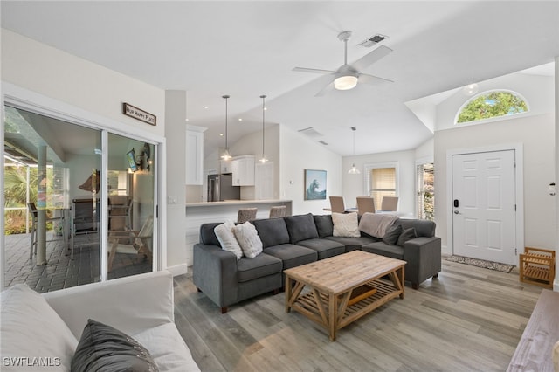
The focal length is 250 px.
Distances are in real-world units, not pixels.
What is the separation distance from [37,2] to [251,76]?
2268 millimetres

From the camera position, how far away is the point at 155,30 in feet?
7.55

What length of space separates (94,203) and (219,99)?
8.85ft

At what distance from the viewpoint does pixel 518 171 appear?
4086mm

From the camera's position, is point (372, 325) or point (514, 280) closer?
point (372, 325)

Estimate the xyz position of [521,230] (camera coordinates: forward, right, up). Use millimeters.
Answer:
(4051, 3918, -727)

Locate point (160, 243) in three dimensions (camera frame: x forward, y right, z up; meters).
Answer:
(3.63, -1.73, -0.83)

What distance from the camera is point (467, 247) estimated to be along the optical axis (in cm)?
462

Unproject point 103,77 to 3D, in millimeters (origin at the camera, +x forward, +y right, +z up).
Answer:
(2779, -1952, 1206)

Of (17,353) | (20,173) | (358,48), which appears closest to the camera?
(17,353)

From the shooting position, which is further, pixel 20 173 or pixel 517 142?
pixel 517 142

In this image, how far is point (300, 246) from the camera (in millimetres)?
3645

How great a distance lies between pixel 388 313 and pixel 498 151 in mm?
3654

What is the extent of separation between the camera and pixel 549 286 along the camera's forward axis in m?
3.28

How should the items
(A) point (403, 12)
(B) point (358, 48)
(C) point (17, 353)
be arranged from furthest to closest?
1. (B) point (358, 48)
2. (A) point (403, 12)
3. (C) point (17, 353)

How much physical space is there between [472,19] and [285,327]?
361 cm

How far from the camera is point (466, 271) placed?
3.92 m

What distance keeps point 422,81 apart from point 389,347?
3.85m

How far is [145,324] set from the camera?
1.57m

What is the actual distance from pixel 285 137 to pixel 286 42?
4.00m

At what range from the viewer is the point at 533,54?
9.91 ft

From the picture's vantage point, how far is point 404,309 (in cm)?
269

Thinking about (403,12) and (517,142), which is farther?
(517,142)
